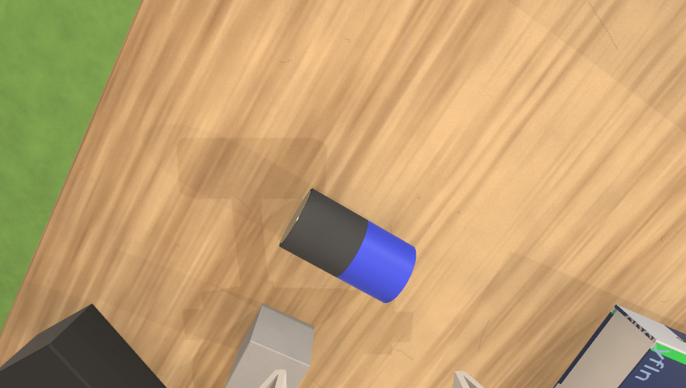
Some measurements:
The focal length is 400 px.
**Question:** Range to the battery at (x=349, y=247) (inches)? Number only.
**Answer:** 7.4

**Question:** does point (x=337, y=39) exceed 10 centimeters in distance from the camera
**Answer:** Yes.

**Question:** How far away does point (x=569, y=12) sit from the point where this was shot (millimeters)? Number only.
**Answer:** 187

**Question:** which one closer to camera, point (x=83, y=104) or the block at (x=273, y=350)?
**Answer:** block at (x=273, y=350)

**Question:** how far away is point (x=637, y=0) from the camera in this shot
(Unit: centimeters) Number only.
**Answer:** 18.5

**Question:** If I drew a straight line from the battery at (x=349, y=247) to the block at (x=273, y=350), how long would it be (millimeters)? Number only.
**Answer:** 68

